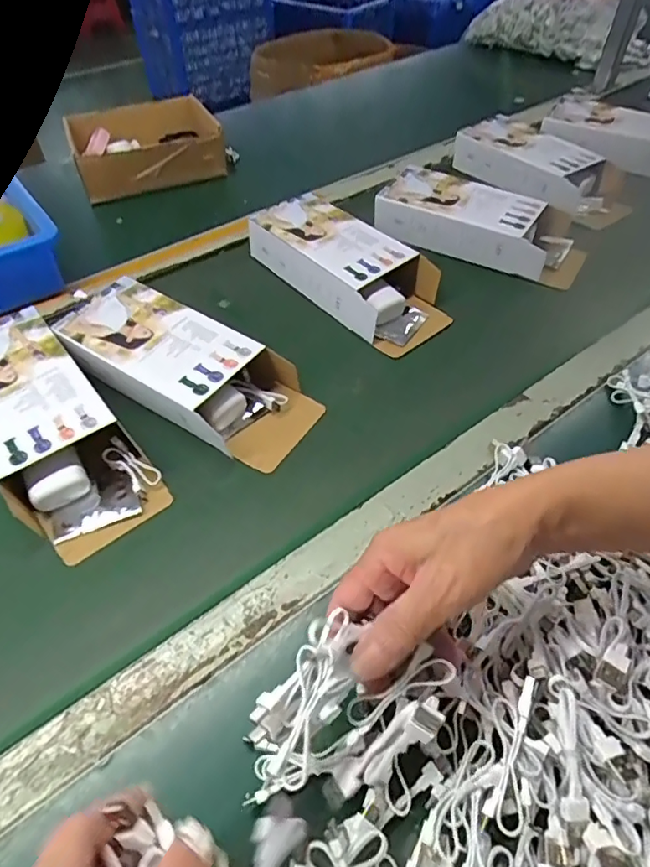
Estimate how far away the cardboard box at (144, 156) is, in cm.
82.8
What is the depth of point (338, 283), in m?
0.580
